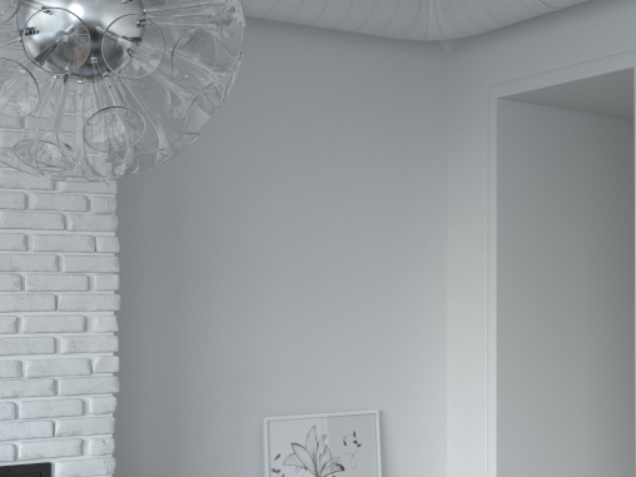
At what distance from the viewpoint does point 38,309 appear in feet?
13.7

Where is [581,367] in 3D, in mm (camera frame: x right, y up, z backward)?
(1375, -673, -5721)

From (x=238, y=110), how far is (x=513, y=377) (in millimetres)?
1887

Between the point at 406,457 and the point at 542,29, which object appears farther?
the point at 406,457

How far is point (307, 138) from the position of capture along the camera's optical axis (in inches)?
214

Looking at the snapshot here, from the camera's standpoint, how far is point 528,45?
17.3 ft

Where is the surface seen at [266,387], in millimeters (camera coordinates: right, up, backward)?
(-244, -705, -5275)

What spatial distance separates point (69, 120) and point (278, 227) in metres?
1.37

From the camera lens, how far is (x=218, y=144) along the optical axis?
5199 mm

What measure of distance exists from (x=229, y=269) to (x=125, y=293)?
0.51m

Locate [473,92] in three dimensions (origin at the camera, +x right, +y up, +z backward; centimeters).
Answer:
(80, 75, -566)

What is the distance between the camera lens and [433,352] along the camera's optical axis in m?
5.75

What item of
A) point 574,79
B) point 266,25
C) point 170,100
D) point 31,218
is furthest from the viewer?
point 266,25

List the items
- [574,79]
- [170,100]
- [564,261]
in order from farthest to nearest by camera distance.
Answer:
[564,261] → [574,79] → [170,100]

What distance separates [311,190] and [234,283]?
1.99ft

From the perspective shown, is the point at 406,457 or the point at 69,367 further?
the point at 406,457

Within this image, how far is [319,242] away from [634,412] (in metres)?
1.98

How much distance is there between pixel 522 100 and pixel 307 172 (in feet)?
3.77

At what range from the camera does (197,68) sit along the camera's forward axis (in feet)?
5.89

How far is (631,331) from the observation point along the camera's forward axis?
233 inches

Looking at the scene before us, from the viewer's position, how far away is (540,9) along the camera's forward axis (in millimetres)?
4742

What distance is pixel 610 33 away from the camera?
480 centimetres

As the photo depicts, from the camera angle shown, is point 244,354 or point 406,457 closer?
point 244,354
